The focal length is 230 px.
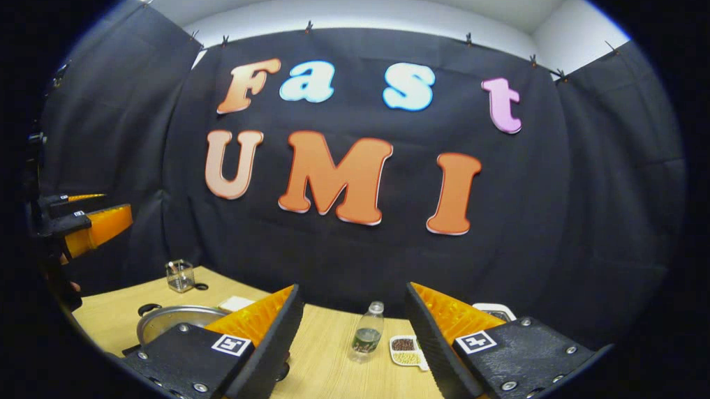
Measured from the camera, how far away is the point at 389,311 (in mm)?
772

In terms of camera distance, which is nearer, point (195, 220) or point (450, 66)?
point (450, 66)

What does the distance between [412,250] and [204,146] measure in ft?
3.390

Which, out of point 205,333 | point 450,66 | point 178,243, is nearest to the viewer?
point 205,333

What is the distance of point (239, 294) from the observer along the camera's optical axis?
63.6cm

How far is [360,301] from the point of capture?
0.787 meters

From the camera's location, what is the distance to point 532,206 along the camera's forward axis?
0.667m

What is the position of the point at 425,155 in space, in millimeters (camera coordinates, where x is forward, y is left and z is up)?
(717, -239, 165)

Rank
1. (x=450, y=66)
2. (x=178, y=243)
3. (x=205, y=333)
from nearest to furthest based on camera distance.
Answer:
(x=205, y=333), (x=450, y=66), (x=178, y=243)

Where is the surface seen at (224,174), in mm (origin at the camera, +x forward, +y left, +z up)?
(836, 559, 119)

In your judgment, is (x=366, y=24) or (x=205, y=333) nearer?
(x=205, y=333)

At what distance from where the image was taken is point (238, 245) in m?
0.844

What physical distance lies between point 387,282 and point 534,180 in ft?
2.373

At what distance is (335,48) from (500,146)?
0.811m

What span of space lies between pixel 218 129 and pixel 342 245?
80.0cm

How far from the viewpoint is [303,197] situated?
78.6 centimetres

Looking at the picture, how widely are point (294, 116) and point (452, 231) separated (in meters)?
0.752

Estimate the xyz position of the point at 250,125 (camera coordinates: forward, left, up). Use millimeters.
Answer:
(809, 432, 347)

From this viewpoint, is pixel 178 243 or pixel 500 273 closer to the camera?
pixel 500 273

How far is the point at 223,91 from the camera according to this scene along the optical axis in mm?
831

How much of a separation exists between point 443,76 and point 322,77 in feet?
1.578

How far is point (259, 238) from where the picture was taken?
824 mm

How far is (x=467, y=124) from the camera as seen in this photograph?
2.246 feet
